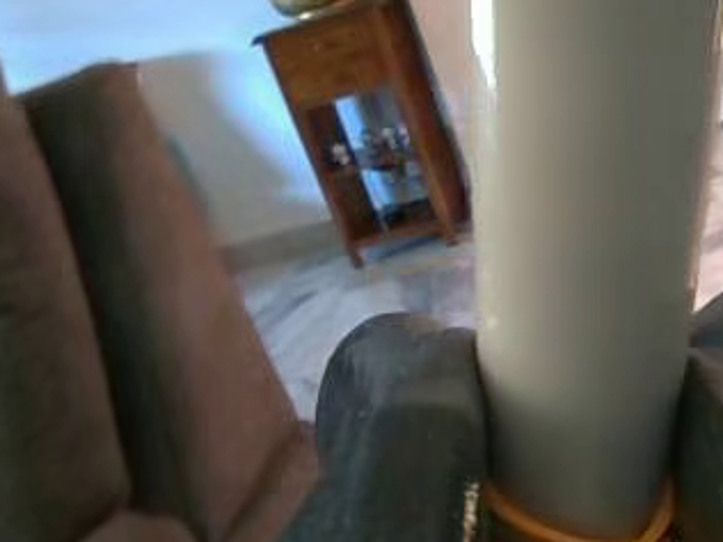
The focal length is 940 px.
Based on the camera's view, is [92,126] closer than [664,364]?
No

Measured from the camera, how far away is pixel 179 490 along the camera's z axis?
838 mm

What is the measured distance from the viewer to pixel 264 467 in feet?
3.06

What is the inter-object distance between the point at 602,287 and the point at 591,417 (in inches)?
0.50

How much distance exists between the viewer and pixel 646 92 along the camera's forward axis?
0.07 meters

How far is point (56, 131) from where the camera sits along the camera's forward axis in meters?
0.87

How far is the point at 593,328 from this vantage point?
0.08 m

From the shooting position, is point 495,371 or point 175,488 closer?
point 495,371

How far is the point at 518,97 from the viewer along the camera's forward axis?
0.227 feet

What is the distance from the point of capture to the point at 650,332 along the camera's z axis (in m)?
0.08

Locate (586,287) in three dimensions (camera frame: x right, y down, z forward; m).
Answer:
(0.019, 0.001, 0.075)

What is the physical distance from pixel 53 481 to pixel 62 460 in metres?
0.02

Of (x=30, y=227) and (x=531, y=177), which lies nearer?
(x=531, y=177)

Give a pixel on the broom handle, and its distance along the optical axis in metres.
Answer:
[591,106], 0.068 metres

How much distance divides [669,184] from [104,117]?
0.86 metres

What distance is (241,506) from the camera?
88.4 centimetres

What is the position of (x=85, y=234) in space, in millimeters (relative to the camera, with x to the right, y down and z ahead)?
(-233, -31, 852)
